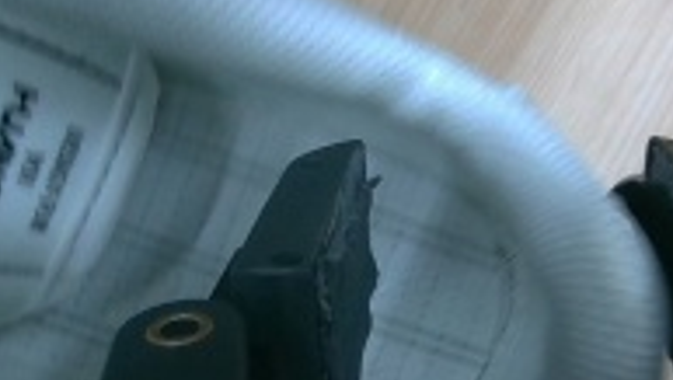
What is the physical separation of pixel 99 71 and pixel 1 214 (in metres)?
0.030

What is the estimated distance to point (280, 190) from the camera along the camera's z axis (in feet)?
0.321

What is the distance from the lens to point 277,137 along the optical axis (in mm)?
166

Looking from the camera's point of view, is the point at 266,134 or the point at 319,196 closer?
the point at 319,196

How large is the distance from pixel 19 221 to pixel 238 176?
0.144 feet

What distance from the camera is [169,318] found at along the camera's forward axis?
78 millimetres

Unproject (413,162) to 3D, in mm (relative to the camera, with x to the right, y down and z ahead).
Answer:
(17, -6, 167)

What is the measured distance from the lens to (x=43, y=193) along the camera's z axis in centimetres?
14.1

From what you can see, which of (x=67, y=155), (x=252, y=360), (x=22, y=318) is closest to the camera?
(x=252, y=360)

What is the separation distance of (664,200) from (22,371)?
5.30 inches

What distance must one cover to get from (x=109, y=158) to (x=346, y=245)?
6.7cm

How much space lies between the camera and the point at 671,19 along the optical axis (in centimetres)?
17.6

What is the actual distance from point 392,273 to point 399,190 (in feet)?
0.062

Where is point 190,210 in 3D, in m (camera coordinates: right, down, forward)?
(-0.030, 0.005, 0.168)

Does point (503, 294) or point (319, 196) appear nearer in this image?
point (319, 196)

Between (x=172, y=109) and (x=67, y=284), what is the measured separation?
4.1 centimetres

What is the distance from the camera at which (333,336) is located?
8.3cm

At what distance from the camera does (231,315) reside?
0.077 meters

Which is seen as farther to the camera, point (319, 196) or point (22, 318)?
point (22, 318)

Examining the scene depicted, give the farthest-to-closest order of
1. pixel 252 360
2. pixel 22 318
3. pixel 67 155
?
pixel 22 318, pixel 67 155, pixel 252 360

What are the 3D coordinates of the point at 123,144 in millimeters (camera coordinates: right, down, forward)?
(-38, -8, 147)

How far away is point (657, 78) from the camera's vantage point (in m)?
0.175

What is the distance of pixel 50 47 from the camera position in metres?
0.137
